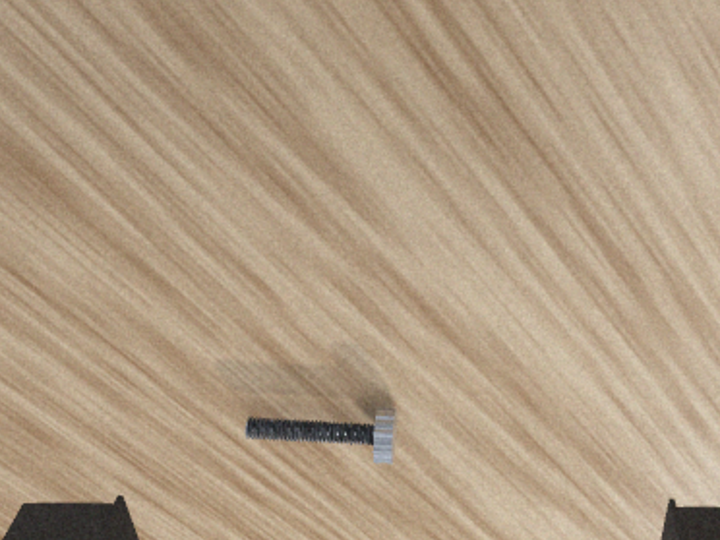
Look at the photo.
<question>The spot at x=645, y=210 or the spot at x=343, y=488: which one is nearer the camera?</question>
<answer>the spot at x=645, y=210</answer>
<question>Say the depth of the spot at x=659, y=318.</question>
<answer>195 millimetres</answer>
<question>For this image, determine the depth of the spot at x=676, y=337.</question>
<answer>197 millimetres</answer>
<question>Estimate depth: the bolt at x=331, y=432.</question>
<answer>217 millimetres</answer>
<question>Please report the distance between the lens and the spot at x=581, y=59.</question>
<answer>166 millimetres</answer>
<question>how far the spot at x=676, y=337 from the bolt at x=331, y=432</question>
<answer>89 millimetres</answer>
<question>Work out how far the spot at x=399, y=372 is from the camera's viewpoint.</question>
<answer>215 millimetres</answer>
